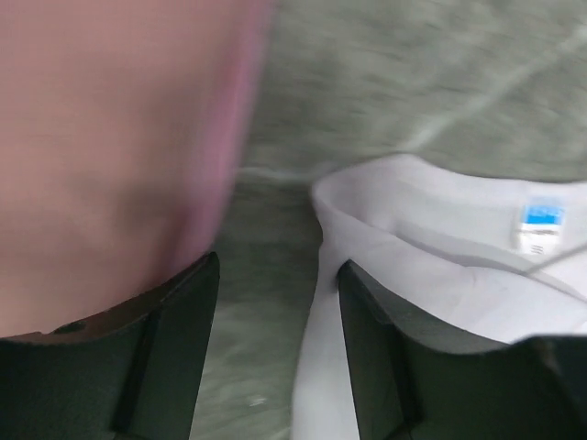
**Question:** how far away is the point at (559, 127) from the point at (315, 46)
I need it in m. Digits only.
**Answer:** 0.130

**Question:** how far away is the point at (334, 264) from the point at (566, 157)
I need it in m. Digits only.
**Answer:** 0.133

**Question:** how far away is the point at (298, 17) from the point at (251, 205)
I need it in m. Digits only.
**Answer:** 0.074

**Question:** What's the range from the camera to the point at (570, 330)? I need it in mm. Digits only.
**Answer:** 214

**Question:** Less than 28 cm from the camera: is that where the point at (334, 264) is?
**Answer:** yes

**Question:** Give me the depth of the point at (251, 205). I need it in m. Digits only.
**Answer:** 0.153

